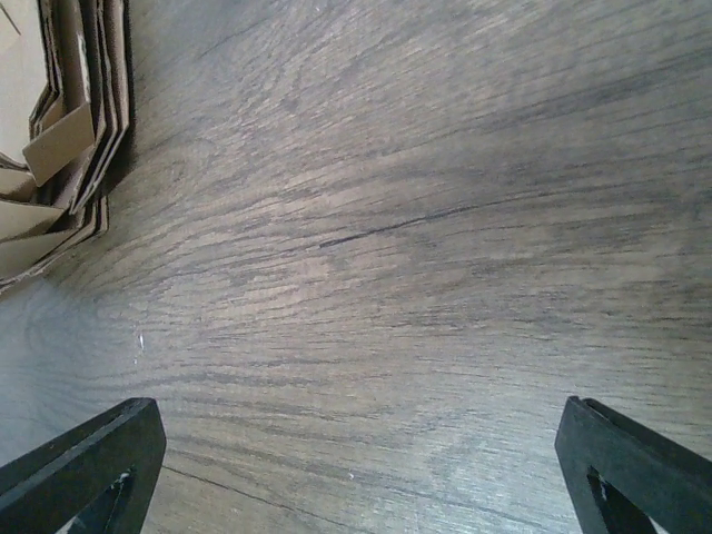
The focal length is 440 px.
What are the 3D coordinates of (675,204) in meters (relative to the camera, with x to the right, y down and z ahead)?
(0.088, -0.017, 0.117)

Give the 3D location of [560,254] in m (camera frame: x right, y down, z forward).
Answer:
(0.065, -0.004, 0.135)

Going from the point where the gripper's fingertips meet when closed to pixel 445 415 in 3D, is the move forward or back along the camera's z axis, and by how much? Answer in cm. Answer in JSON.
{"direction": "forward", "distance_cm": 6.2}

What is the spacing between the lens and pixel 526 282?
0.464 ft

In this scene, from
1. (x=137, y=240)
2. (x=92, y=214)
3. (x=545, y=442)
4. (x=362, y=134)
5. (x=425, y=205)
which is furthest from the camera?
(x=92, y=214)

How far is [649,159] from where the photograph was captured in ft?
0.398

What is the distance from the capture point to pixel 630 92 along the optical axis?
0.125m

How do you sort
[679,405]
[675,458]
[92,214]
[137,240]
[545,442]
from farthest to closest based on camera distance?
[92,214] → [137,240] → [545,442] → [679,405] → [675,458]

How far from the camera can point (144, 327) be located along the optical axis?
1.025 ft

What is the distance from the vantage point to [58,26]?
1.213ft

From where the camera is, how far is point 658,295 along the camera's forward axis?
0.119 m

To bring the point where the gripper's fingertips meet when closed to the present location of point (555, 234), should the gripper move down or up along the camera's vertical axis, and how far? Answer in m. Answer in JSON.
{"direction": "up", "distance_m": 0.045}

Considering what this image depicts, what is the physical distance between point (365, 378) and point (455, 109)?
113 millimetres

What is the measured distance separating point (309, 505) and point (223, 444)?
0.231 feet

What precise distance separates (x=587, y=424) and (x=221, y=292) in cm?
20.8

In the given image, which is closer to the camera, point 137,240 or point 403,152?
point 403,152

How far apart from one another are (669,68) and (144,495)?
0.169m

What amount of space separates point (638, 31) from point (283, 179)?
15.5 centimetres

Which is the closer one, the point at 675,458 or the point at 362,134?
the point at 675,458

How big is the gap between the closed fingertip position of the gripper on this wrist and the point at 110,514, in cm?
5.1

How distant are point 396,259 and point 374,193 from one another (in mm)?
31

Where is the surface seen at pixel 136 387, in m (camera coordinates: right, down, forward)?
(-0.159, 0.088, 0.315)

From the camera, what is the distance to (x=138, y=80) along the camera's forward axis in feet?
1.114

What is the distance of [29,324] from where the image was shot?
1.619 ft

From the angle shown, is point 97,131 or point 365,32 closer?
point 365,32

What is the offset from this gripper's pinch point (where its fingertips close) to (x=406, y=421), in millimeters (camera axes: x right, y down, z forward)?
(19, 25, 73)

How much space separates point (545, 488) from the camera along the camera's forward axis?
0.442ft
